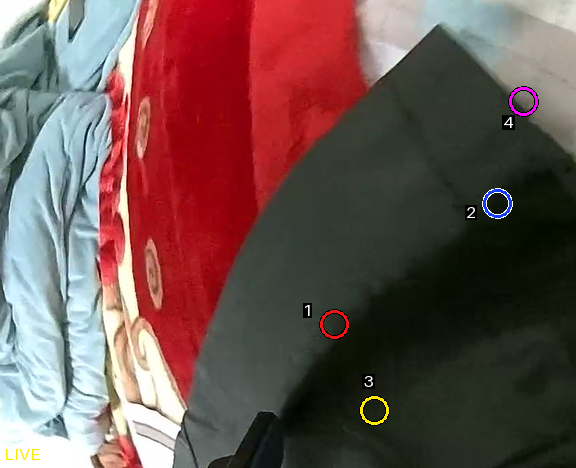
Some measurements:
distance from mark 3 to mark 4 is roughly 9.1 cm
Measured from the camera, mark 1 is 10.6 cm away.
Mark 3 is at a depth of 10.0 cm.
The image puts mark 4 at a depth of 8.5 cm.
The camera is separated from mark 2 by 7.9 cm.
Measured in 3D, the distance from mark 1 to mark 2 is 5.3 cm.
